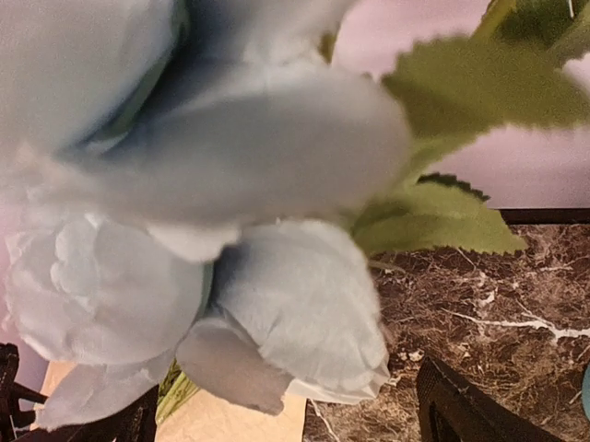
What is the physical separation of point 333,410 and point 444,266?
0.694 ft

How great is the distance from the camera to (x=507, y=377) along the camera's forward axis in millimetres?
247

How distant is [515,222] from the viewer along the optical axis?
340 mm

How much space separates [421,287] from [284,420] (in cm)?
22.1

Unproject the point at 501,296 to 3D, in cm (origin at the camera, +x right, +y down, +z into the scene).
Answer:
(24.7, 8.5, 29.8)

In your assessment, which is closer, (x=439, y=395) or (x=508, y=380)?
(x=439, y=395)

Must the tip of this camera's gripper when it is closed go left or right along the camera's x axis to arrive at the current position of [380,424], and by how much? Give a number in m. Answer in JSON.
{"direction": "right", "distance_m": 0.098}

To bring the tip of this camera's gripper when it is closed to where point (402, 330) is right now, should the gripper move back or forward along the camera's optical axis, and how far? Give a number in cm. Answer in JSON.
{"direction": "forward", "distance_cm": 23.1}

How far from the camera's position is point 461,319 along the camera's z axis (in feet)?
0.998

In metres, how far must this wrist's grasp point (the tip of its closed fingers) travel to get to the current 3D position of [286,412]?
0.276

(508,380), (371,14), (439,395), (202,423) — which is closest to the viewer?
(439,395)

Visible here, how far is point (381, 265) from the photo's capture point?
379 mm

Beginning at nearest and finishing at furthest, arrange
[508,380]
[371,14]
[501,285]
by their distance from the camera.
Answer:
[371,14] < [508,380] < [501,285]

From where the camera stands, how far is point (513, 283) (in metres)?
0.299

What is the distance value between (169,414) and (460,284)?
409 millimetres

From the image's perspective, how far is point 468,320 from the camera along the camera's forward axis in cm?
30.0

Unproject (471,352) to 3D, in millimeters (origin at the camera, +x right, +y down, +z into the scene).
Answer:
(199, 140, 280)

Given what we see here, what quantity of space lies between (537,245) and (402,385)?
0.240 metres

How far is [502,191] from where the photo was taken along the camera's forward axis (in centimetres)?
34.1

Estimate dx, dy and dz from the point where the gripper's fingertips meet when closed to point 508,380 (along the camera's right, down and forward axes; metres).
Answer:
(0.232, 0.115, 0.151)

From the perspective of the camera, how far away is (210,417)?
13.27 inches

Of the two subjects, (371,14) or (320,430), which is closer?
(371,14)

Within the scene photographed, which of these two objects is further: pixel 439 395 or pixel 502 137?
pixel 502 137

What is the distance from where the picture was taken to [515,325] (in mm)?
273

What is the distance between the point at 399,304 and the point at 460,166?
0.178m

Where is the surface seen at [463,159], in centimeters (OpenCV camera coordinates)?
(20.3, -7.1, 32.0)
